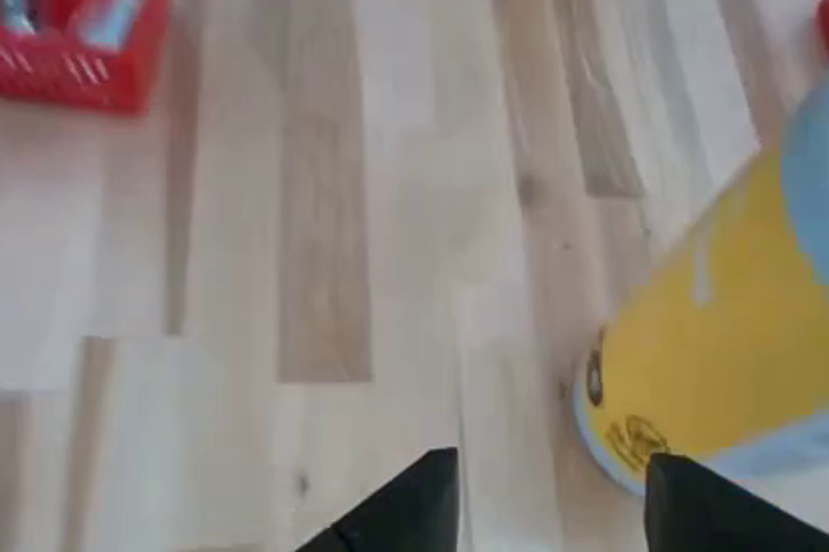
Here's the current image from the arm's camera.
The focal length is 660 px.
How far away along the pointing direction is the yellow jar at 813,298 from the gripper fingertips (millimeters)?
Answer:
73
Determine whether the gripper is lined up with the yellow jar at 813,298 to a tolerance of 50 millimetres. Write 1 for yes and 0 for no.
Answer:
0
